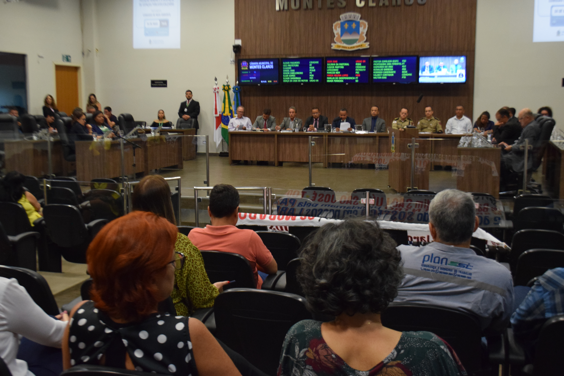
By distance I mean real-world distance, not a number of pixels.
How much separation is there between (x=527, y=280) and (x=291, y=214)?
2.44 meters

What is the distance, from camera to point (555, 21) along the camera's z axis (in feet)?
30.9

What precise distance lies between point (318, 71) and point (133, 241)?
9.82m

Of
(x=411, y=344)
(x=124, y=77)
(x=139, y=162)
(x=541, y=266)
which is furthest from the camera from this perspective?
(x=124, y=77)

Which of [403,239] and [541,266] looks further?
[403,239]

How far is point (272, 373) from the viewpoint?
188 centimetres

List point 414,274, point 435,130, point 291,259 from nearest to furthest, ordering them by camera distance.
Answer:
point 414,274 → point 291,259 → point 435,130

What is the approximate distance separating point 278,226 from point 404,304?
2.45 metres

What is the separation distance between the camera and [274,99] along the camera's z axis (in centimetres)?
1117

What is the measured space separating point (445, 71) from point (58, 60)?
944cm

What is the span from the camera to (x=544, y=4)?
9422mm

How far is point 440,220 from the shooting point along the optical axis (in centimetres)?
199

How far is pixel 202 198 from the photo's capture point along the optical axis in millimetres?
6012

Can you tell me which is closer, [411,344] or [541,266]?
[411,344]

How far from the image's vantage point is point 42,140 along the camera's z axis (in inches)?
252

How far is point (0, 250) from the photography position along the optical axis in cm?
310

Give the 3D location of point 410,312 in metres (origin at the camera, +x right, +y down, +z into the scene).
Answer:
(0.46, 0.45, 1.66)

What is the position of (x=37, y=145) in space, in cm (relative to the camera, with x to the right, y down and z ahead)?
(-335, -58, 630)

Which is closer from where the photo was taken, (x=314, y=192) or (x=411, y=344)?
(x=411, y=344)

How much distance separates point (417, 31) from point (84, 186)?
789 centimetres

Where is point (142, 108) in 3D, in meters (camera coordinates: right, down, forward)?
(-3.80, -2.16, 12.54)

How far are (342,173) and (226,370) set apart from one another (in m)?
5.13

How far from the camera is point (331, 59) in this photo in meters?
10.4
